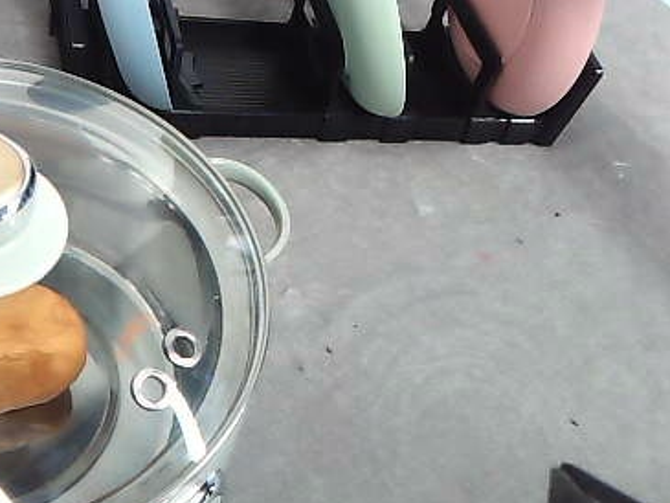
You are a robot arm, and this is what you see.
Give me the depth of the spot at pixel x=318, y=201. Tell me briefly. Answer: Along the camera's viewing axis, the spot at pixel x=318, y=201 is 612 mm out.
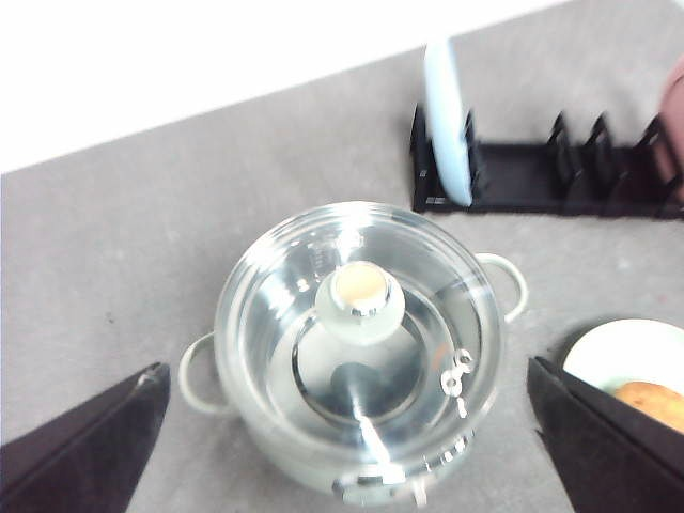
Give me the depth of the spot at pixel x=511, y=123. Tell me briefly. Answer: Along the camera's viewing axis, the spot at pixel x=511, y=123 is 745 mm out.
